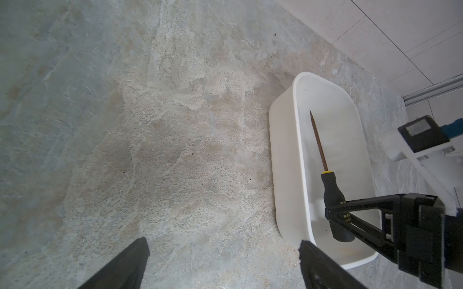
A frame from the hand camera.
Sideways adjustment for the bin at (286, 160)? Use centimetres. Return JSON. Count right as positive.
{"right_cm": 8.1}

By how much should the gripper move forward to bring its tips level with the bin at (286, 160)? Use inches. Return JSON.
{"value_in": 5.2}

